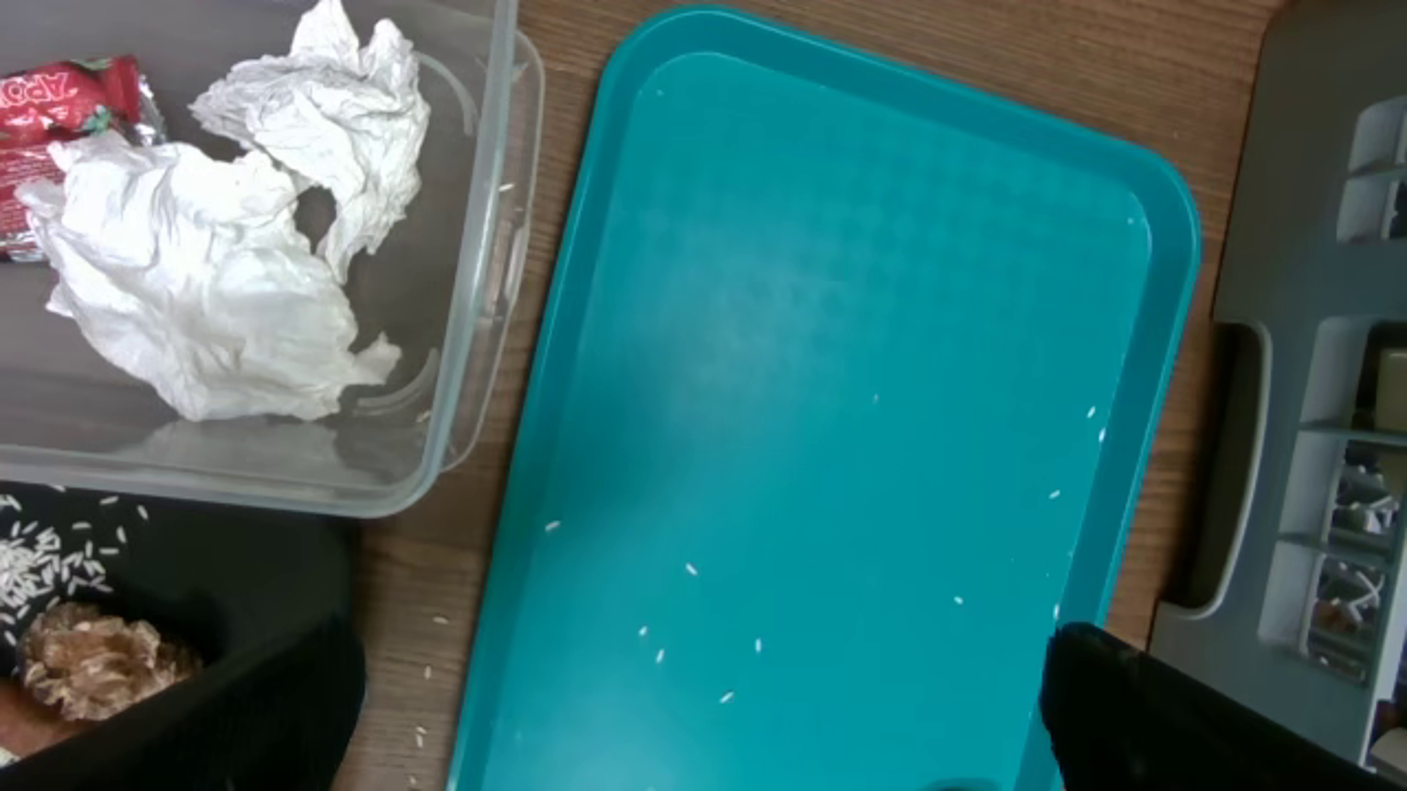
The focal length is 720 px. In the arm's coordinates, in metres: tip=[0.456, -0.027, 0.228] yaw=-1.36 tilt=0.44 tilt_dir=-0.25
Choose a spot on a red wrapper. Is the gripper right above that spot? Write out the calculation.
Red wrapper: pixel (71, 99)
Spot straight below the gripper: (597, 438)
Offset right in the image ≈ -0.182 m
Offset up in the image ≈ 0.124 m
Image right, in the arm's axes = (cos(yaw), sin(yaw)) = (cos(-1.36), sin(-1.36)) = (0.209, -0.978)
Image up, in the arm's axes = (-sin(yaw), cos(yaw)) = (0.978, 0.209)
Move = offset right · image right + offset up · image up = -0.182 · (0.209, -0.978) + 0.124 · (0.978, 0.209) = (0.083, 0.204) m
New position = tip + move = (0.456, -0.027) + (0.083, 0.204) = (0.539, 0.177) m
Length of the move = √(0.083² + 0.204²) = 0.220 m
Lined up (within 0.02 m)? 0.220 ≥ 0.02, so no
